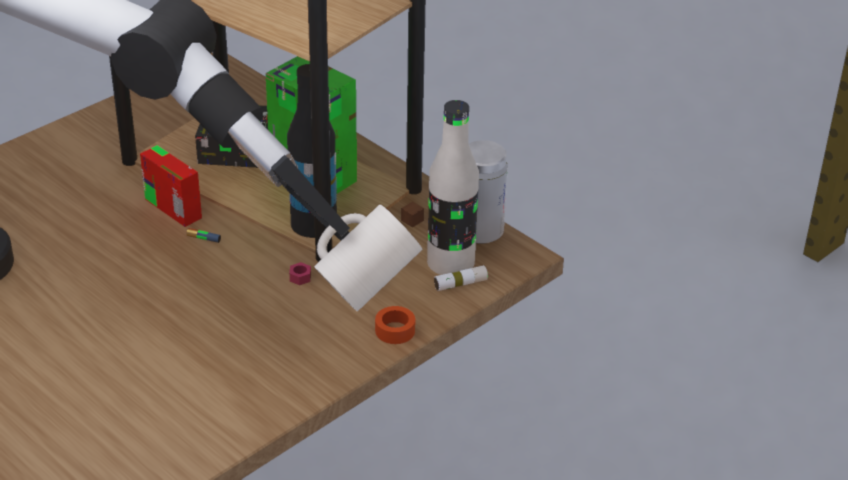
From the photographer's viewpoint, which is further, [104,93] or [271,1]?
[104,93]

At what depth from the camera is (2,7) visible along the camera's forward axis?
161.9 cm

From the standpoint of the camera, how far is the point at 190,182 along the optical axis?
1.950m

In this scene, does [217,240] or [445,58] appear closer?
[217,240]

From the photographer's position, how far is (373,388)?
1.774 meters

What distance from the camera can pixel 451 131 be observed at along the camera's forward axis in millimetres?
1800

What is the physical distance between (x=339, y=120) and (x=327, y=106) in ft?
0.590

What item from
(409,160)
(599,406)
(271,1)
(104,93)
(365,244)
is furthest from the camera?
(104,93)

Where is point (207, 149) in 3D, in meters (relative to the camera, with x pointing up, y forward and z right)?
(0.122, 2.069, -0.292)

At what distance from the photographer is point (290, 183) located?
1596 mm

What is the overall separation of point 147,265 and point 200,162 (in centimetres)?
21.9

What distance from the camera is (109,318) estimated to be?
183.7 centimetres

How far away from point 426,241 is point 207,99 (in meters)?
0.433

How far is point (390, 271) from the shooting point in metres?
1.612

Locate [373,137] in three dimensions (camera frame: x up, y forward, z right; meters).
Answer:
(0.248, 3.715, -0.122)

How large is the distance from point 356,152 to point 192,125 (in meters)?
0.274

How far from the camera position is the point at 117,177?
206.7 centimetres
